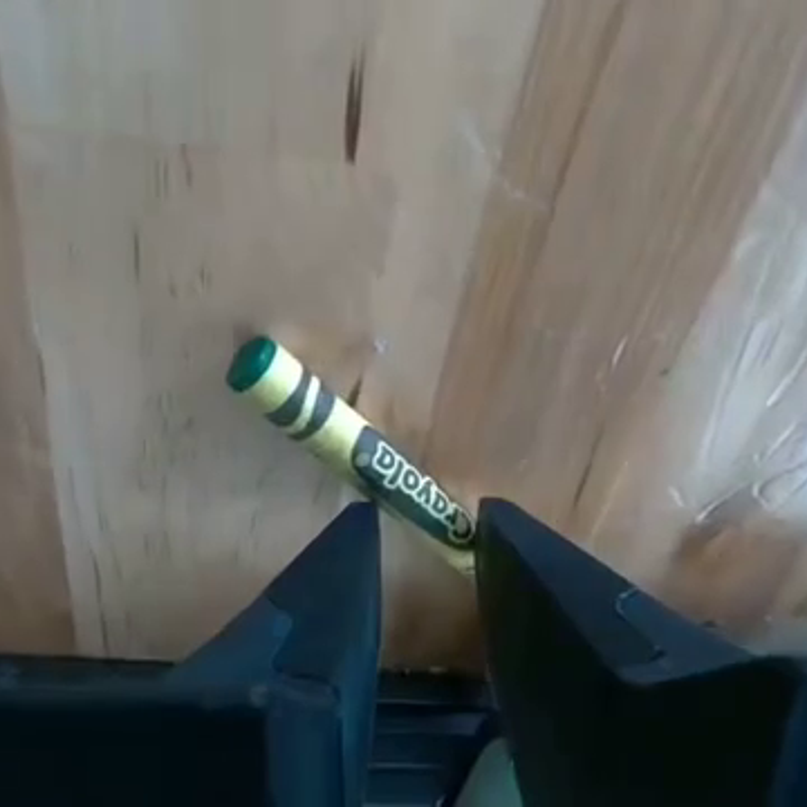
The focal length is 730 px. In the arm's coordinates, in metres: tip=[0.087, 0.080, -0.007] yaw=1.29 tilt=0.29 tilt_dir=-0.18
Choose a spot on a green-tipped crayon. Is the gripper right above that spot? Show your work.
Green-tipped crayon: pixel (353, 440)
Going straight down, the gripper lands at: (427, 525)
Offset right in the image ≈ -0.011 m
Offset up in the image ≈ 0.017 m
Image right, in the arm's axes = (cos(yaw), sin(yaw)) = (cos(1.29), sin(1.29)) = (0.277, 0.961)
Image up, in the arm's axes = (-sin(yaw), cos(yaw)) = (-0.961, 0.277)
Move = offset right × image right + offset up × image up = -0.011 × (0.277, 0.961) + 0.017 × (-0.961, 0.277) = (-0.019, -0.006) m
Goal = tip + move = (0.087, 0.080) + (-0.019, -0.006) = (0.068, 0.074) m
Length of the move = √((-0.019)² + (-0.006)²) = 0.01992 m
Lined up (within 0.02 m)? 0.01992 < 0.02, so yes
